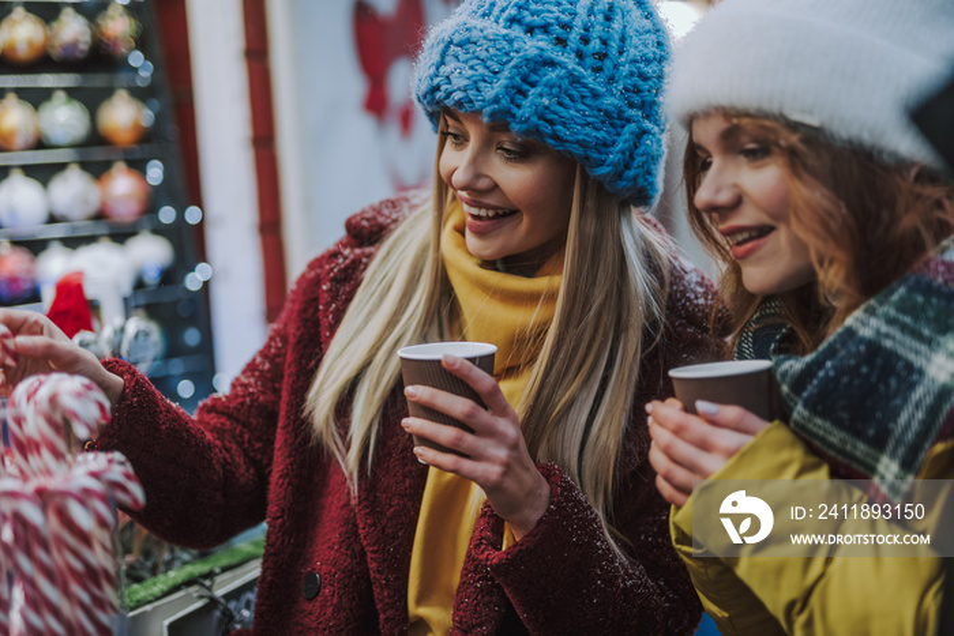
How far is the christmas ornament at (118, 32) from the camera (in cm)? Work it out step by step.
Edges: (98, 15), (133, 49)
Real size: about 20.3 cm
Size in the image = sqrt((133 - 98)^2 + (49 - 15)^2) = 49 px
Focal length: about 840 px
Depth = focal length * real size / size in the image = 840 * 20.3 / 49 = 348.0 cm
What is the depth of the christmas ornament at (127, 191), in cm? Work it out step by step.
Edges: (124, 161), (124, 223)
Real size: about 25.8 cm
Size in the image = 223 - 161 = 62 px
Depth = focal length * real size / size in the image = 840 * 25.8 / 62 = 349.5 cm
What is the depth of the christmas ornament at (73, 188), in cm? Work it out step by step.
Edges: (73, 163), (73, 221)
Real size: about 23.6 cm
Size in the image = 221 - 163 = 58 px
Depth = focal length * real size / size in the image = 840 * 23.6 / 58 = 341.8 cm
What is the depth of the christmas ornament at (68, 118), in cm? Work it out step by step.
Edges: (61, 89), (61, 146)
Real size: about 23.0 cm
Size in the image = 146 - 89 = 57 px
Depth = focal length * real size / size in the image = 840 * 23.0 / 57 = 338.9 cm
